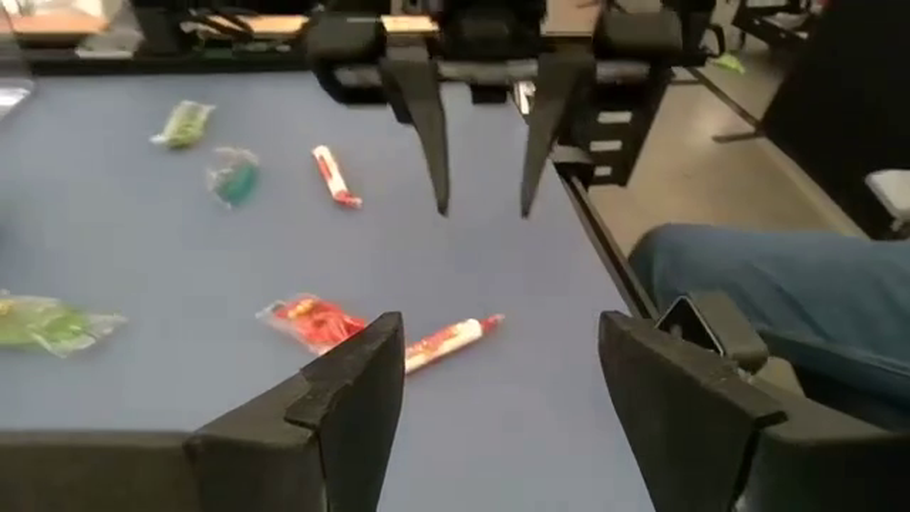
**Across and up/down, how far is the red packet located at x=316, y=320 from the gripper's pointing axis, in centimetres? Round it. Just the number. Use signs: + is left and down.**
(9, 7)

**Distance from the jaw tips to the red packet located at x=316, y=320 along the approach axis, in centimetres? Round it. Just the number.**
14

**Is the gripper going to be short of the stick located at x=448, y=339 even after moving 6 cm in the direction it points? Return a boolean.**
True

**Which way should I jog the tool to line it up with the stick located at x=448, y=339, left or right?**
left

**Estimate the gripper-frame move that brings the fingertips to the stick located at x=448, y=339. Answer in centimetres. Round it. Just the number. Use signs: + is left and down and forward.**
(2, 7, 13)

